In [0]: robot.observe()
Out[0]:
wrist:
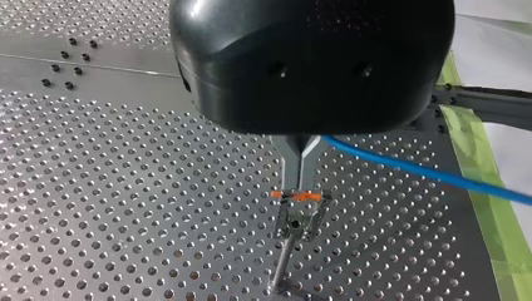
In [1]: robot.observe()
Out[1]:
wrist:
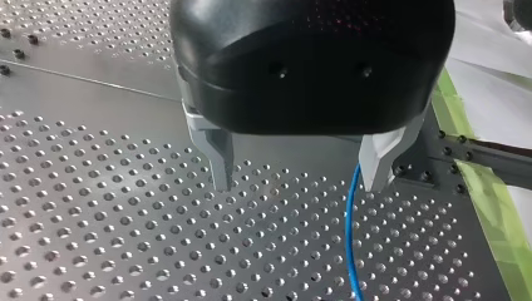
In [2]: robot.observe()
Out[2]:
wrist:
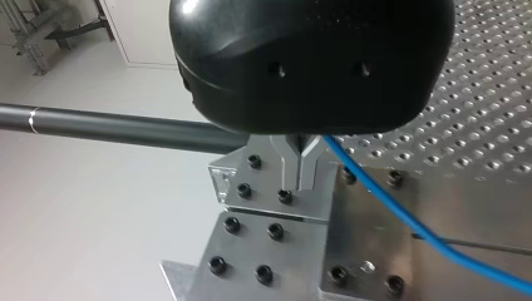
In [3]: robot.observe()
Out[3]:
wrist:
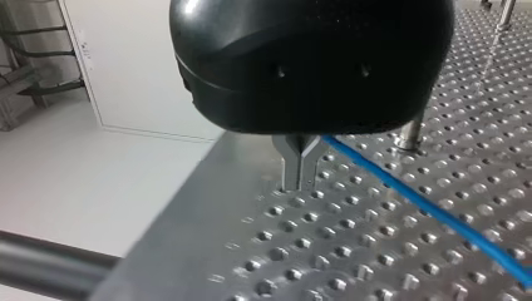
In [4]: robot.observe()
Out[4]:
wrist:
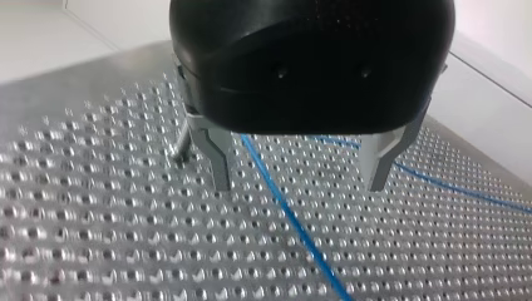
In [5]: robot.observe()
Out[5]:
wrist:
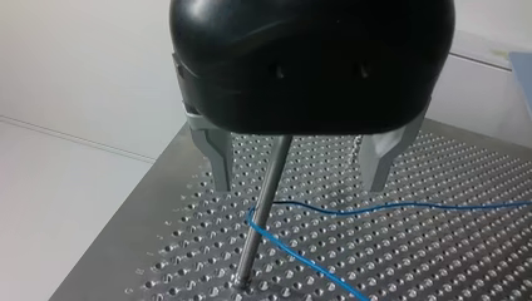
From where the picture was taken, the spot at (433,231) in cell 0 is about 16.6 inches away.
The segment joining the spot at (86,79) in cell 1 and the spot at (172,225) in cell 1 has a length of 8.0 inches.
